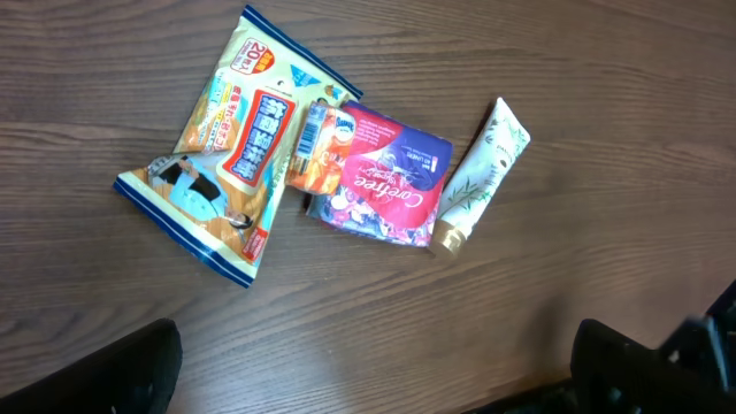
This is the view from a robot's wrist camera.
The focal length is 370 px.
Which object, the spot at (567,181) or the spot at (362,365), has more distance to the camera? the spot at (567,181)
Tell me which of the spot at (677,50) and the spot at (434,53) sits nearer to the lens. the spot at (434,53)
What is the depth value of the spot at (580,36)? 54.6 centimetres
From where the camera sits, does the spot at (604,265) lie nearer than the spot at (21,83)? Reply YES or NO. NO
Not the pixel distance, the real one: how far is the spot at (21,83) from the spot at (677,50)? 90.5 centimetres
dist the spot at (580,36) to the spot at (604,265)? 35.4 centimetres
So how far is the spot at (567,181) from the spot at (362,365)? 39.2 centimetres
